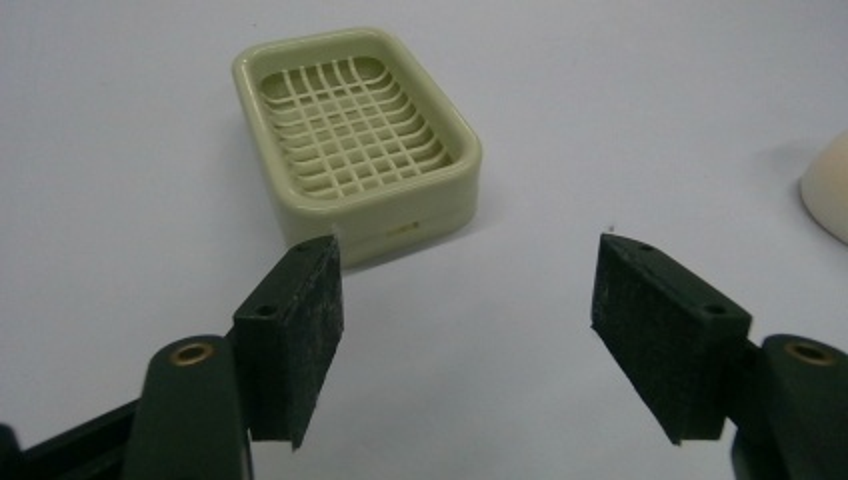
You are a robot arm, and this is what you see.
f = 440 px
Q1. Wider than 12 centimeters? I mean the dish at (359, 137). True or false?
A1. false

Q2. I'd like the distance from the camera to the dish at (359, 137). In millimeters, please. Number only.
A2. 201

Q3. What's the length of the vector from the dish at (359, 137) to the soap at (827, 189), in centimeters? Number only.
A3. 21.4

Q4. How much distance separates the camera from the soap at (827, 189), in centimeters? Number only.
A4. 19.5

